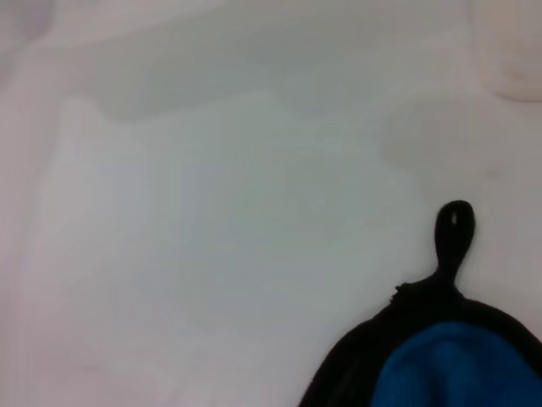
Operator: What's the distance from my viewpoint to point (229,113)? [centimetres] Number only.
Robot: 25.1
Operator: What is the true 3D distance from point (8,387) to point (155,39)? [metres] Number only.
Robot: 0.185
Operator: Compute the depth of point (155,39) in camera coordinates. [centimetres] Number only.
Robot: 27.5
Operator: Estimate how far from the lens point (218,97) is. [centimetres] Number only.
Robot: 25.5
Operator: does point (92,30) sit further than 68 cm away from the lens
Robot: no
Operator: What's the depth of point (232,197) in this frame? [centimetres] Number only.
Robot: 23.7
